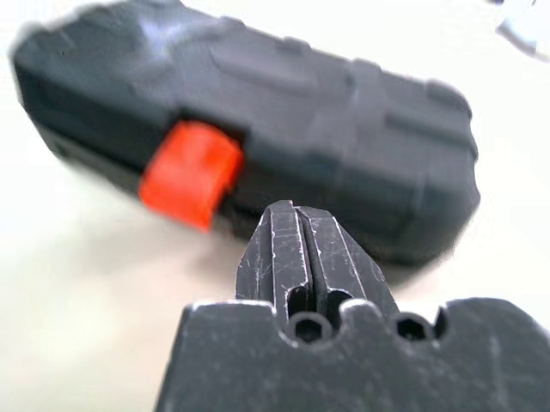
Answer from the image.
<question>How far away from the viewer does the surface at 19,395 sit, in cm?</question>
<answer>12.2cm</answer>
<question>Less than 28cm from the camera: is that where the surface at 280,119 is? Return a boolean.</question>
<answer>True</answer>
<question>Camera distance of the surface at 58,400, in cm?</question>
<answer>12.3cm</answer>
<question>how far away is the surface at 108,274 from the camera in this shot
I need it in cm.</question>
<answer>15.7cm</answer>
<question>The surface at 207,192 closer than 30cm to the lens? Return a boolean.</question>
<answer>True</answer>
<question>distance the surface at 58,400 and the surface at 207,192
I need it in cm.</question>
<answer>9.5cm</answer>
<question>the camera and the surface at 307,146 less than 20cm apart? Return a boolean.</question>
<answer>True</answer>
<question>Report the point-to-point distance between the surface at 108,274 and the surface at 280,119. I need it in cm.</question>
<answer>10.6cm</answer>
